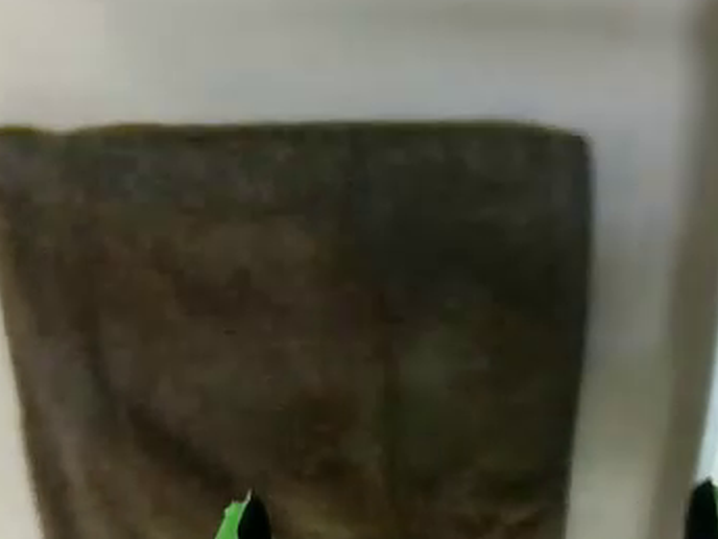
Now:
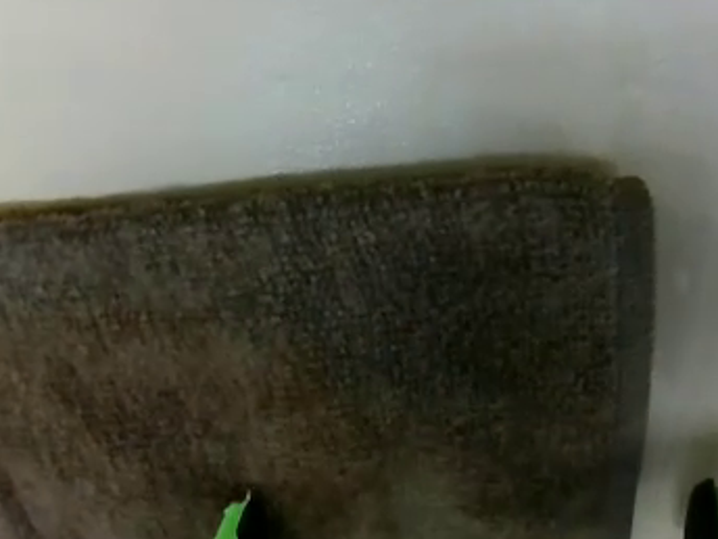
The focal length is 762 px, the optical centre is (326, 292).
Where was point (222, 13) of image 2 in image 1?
[318, 6]
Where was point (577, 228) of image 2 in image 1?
[541, 167]
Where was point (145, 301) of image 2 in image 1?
[237, 195]
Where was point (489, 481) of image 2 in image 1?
[469, 358]
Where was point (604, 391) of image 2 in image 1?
[557, 293]
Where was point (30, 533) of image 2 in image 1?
[104, 386]
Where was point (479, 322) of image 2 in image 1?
[470, 229]
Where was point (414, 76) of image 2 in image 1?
[440, 59]
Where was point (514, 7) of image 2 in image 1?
[509, 20]
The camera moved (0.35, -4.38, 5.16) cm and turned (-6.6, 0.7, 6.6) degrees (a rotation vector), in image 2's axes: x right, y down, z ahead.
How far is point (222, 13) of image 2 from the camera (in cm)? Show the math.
Match in image 1: (318, 6)
Lens distortion: too large to triangulate
Depth ≈ 11.7 cm
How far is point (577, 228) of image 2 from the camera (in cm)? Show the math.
Match in image 1: (541, 167)
Lens distortion: too large to triangulate
Depth ≈ 11.5 cm
